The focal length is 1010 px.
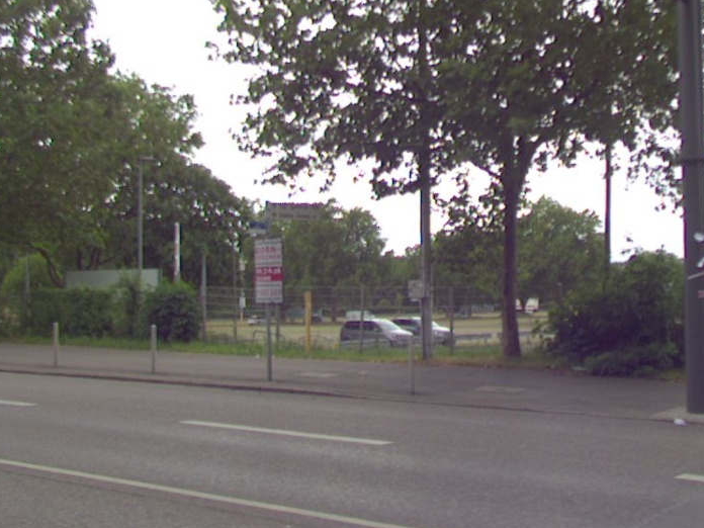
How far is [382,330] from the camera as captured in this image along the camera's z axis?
73.1 ft

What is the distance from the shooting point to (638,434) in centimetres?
1098

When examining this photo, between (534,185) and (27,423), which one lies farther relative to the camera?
(534,185)

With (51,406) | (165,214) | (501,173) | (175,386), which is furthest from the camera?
(165,214)

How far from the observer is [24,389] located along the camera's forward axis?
1699 cm

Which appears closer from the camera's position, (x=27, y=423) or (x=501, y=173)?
(x=27, y=423)

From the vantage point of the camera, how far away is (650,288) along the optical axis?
1792cm

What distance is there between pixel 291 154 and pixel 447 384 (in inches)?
205

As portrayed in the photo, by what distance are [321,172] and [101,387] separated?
17.9 ft

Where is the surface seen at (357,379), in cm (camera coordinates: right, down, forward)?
(11, 195, 1753)

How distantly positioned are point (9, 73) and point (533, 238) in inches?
638

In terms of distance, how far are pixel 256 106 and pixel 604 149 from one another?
710 centimetres

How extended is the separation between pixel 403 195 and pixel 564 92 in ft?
15.9

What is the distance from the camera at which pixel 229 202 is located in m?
52.9

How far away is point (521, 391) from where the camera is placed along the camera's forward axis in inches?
616

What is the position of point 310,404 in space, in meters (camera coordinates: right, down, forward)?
(-0.60, 1.97, 14.65)

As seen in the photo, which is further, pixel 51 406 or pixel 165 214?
pixel 165 214

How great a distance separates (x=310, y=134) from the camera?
1916cm

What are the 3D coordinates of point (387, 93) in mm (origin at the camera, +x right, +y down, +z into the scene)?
(647, -2926, 17857)

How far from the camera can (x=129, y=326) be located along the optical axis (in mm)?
27140

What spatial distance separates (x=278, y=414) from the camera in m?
13.1

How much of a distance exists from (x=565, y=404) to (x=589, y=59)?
656 cm

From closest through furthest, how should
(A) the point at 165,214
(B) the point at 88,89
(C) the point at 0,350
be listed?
(C) the point at 0,350 → (B) the point at 88,89 → (A) the point at 165,214
